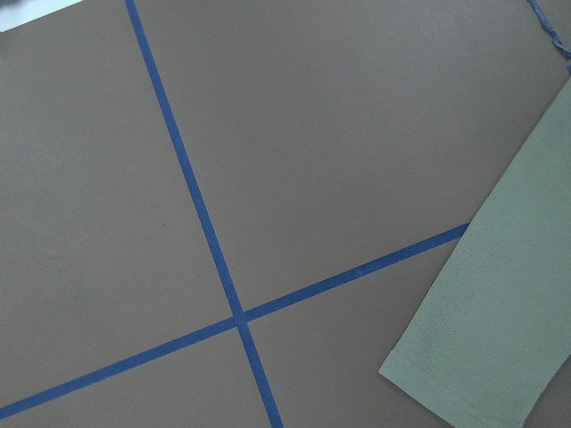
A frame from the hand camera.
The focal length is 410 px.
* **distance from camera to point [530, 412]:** 35.3 cm
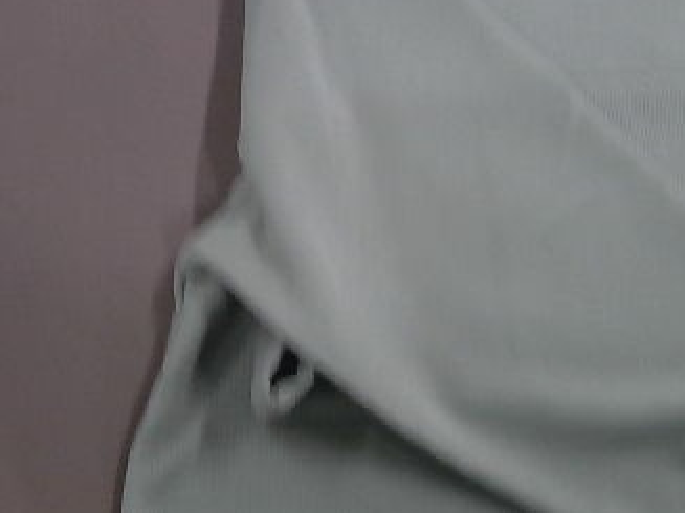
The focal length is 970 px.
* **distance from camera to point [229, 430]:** 37.6 cm
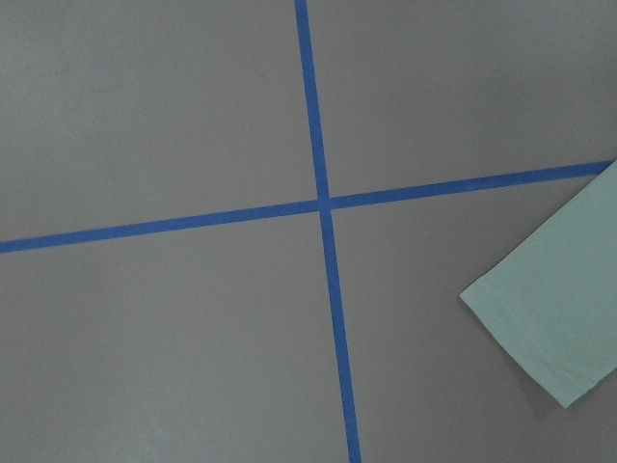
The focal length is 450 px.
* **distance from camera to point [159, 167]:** 39.8 cm
